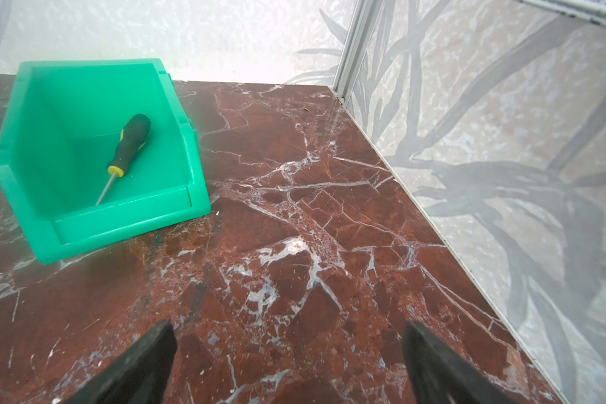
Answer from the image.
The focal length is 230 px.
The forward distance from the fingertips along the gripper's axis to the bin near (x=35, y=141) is 4.8 in.
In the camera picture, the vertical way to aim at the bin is up.
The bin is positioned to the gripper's left.
